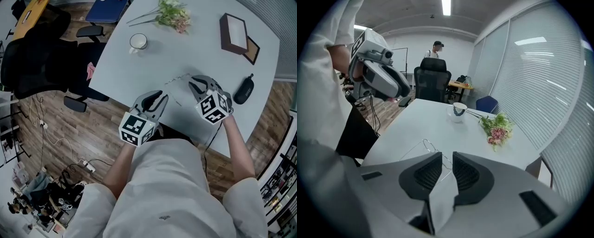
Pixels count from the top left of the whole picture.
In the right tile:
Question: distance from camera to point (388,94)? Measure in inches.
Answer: 3.7

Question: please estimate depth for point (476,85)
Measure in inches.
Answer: 69.0

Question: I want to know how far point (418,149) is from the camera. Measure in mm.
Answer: 217

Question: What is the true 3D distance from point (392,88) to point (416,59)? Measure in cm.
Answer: 355.6

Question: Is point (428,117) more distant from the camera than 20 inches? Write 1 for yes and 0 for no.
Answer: 0

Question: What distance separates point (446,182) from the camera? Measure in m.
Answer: 0.154

